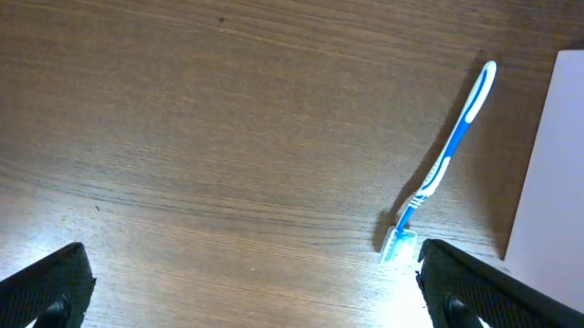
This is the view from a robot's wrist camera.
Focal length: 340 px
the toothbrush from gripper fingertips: 247 millimetres.
